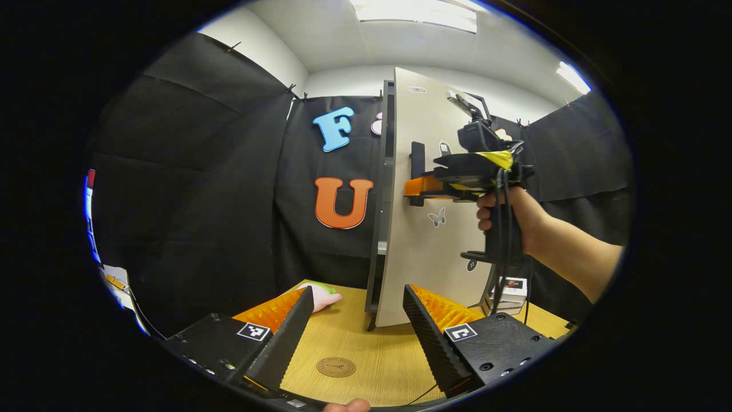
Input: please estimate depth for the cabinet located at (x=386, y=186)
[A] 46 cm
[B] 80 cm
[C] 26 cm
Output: [A] 46 cm
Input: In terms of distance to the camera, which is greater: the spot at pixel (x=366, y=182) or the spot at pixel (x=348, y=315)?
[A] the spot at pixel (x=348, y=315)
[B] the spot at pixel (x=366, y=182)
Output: [B] the spot at pixel (x=366, y=182)
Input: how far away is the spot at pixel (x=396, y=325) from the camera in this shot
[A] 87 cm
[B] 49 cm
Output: [B] 49 cm
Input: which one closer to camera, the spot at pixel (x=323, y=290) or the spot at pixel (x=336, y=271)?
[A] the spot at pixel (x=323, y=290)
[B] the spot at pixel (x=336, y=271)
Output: [A] the spot at pixel (x=323, y=290)
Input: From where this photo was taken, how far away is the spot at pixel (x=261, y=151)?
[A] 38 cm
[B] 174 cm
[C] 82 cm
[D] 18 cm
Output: [C] 82 cm
